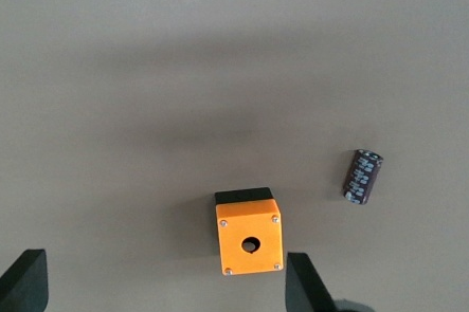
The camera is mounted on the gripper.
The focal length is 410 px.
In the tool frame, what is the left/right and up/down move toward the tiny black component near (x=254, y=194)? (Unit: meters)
right by 0.08 meters and down by 0.08 meters
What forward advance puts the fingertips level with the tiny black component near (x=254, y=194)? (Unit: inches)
13 inches
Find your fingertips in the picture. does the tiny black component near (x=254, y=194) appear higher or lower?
higher
